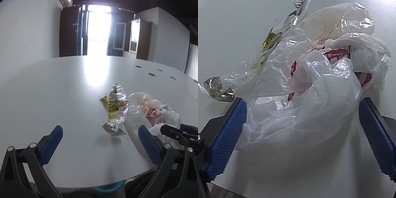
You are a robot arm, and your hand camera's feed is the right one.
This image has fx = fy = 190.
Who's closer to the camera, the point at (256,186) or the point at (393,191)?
point at (393,191)

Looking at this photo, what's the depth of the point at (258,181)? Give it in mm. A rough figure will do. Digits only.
140

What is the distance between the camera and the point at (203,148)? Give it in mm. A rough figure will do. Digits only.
78

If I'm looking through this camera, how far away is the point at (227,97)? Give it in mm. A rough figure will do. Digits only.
193

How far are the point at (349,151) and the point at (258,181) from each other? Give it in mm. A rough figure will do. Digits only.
72

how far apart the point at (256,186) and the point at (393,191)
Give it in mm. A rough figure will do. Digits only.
96

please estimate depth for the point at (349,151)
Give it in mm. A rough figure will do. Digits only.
129

